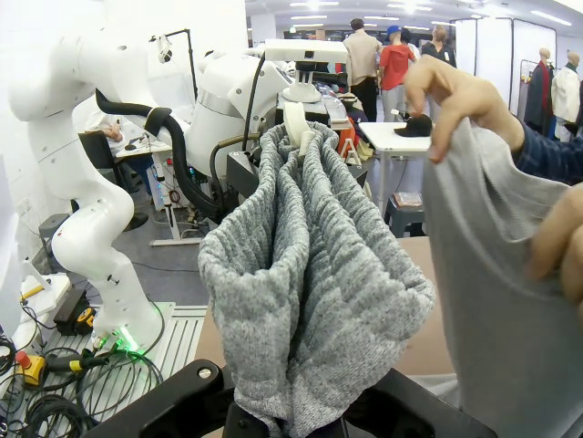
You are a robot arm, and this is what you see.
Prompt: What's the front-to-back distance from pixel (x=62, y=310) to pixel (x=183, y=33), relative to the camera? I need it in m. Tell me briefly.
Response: How much farther pixel (x=183, y=33) is than pixel (x=62, y=310) from the camera: 1.26 metres.

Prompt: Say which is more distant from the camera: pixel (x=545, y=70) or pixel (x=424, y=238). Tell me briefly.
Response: For pixel (x=545, y=70) versus pixel (x=424, y=238), the deeper object is pixel (x=545, y=70).

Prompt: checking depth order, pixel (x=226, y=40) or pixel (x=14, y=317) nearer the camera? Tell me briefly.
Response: Between pixel (x=226, y=40) and pixel (x=14, y=317), the lens is nearest to pixel (x=14, y=317).

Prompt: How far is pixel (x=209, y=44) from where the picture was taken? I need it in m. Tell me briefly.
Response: From the viewpoint of this photo, pixel (x=209, y=44) is 3.33 metres away.

